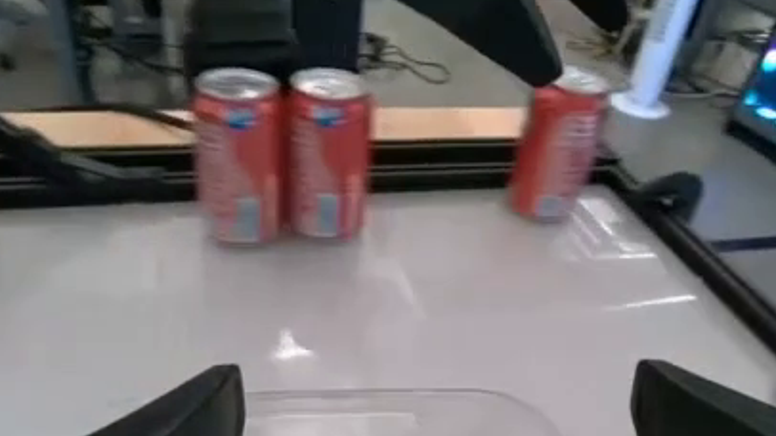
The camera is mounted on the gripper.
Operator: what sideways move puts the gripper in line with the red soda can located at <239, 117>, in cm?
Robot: left: 10.9
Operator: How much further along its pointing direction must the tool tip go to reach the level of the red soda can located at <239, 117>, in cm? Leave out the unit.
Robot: 33.9
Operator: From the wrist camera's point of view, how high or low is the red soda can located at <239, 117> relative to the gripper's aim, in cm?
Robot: up: 2.2
